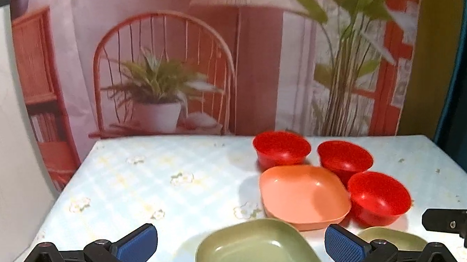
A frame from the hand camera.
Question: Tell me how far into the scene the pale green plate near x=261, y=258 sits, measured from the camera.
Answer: 33.3 centimeters from the camera.

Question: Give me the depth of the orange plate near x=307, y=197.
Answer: 44.2 centimeters from the camera.

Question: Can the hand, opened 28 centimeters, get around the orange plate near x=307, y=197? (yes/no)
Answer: yes

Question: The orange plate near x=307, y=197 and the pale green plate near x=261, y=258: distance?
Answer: 15.7 centimeters or so.

